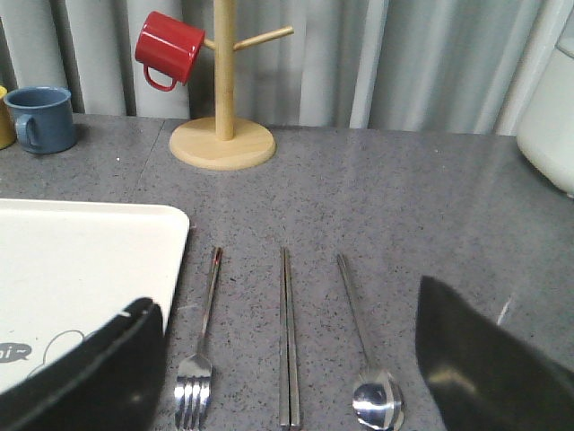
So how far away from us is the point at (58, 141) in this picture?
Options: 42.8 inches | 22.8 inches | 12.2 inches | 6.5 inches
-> 22.8 inches
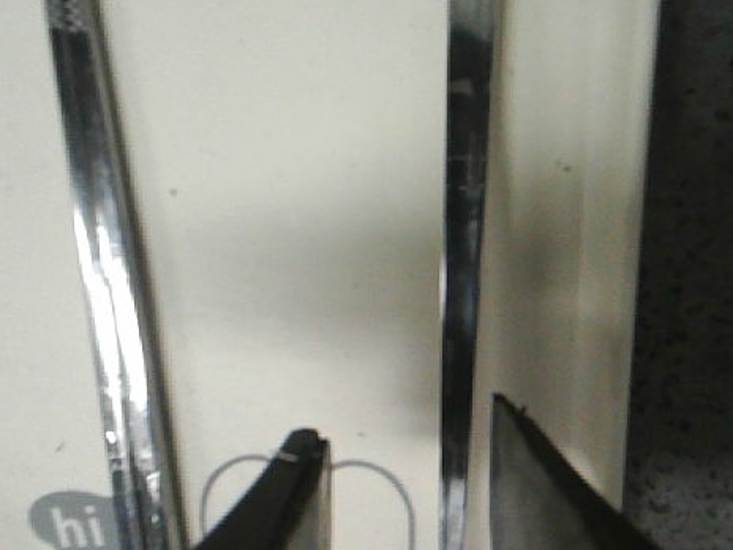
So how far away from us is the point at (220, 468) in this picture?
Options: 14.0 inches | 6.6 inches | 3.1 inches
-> 6.6 inches
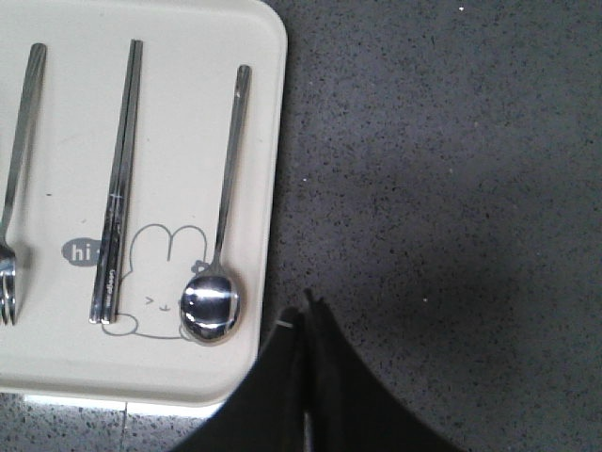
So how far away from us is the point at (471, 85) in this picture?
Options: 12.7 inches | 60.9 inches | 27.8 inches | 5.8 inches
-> 12.7 inches
